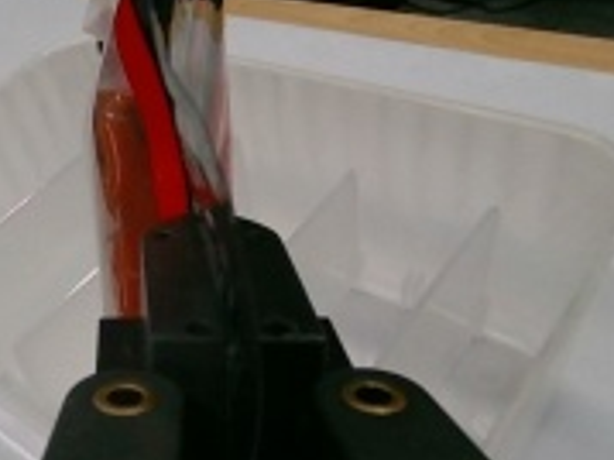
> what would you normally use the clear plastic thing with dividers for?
holding and sorting small items
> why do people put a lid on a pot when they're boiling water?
the lid keeps the heat in, so the water boils faster.
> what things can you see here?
a black gripper, a clear plastic tray, a clear packet with reddish-brown contents, a white surface and a wooden edge
> Find the depth of the container at (519,166). (in metres) Answer in JSON.
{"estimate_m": 0.249}
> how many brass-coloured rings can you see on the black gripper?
there are two brass-coloured rings.
